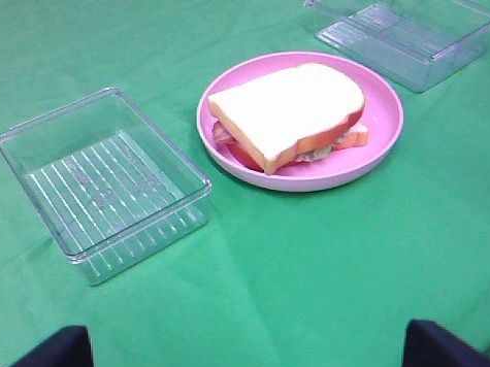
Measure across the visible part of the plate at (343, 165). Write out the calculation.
True size ≈ 20.6 cm
Edges: (197, 121), (402, 121)
Apparent size = 402 − 197 = 205 px
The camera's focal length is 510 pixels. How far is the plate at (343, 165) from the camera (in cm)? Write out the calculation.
Depth = focal length × true size / apparent size = 510 × 20.6 / 205 = 51.2 cm
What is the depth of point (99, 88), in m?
0.621
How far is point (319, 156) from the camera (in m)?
0.499
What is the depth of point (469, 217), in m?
0.462
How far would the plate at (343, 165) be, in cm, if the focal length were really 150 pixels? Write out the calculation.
Depth = focal length × true size / apparent size = 150 × 20.6 / 205 = 15.1 cm
